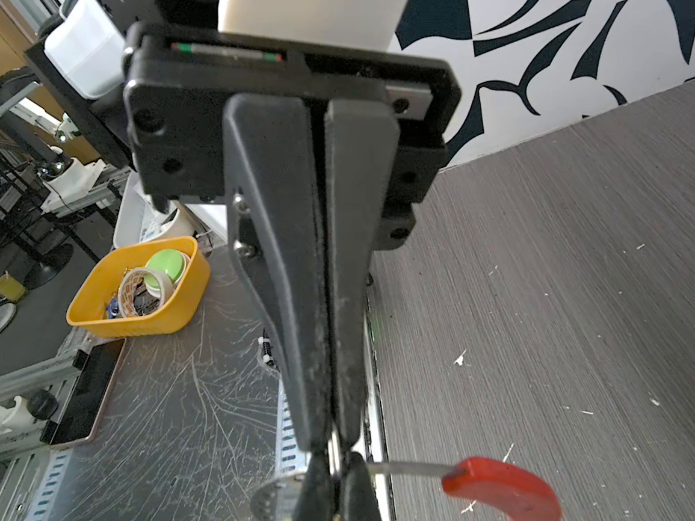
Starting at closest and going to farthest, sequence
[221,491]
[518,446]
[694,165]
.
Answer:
[518,446] → [221,491] → [694,165]

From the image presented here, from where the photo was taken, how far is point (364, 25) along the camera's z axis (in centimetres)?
11.2

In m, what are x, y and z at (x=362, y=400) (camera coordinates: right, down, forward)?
(0.003, 0.029, 0.093)

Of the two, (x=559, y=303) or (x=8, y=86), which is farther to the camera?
(x=8, y=86)

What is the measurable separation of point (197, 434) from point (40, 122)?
95.5 centimetres

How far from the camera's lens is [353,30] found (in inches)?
4.48

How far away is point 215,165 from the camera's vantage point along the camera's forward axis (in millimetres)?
127

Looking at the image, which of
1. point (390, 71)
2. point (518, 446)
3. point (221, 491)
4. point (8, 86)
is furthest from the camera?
point (8, 86)

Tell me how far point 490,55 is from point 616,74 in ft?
0.73

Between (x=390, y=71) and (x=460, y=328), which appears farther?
(x=460, y=328)

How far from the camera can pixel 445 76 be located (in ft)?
0.42

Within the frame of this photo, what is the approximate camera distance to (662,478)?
35.7cm

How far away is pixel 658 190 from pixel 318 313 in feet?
1.96

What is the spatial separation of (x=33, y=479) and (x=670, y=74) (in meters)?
1.15

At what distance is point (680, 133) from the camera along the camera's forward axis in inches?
22.22

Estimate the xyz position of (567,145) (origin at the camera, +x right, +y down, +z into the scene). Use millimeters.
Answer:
(335, -166, 623)

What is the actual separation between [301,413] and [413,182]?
0.09 metres

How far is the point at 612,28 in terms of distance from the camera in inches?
24.44

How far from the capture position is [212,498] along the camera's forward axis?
0.47m

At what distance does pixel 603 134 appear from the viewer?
61.1cm

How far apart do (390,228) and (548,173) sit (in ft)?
1.76

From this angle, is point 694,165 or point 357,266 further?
point 694,165

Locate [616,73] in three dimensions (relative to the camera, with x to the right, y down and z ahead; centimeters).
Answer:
(44.2, -29.1, 66.9)
